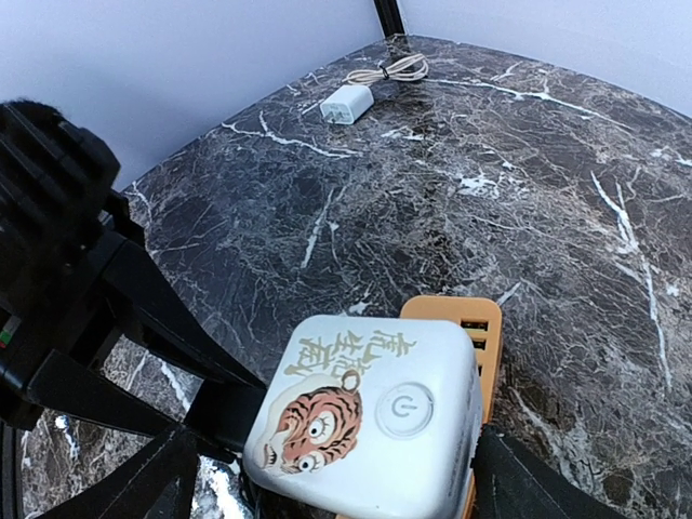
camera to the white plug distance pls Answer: roughly 0.366 m
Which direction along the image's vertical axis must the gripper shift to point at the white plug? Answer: up
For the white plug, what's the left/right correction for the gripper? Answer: right by 0.005 m
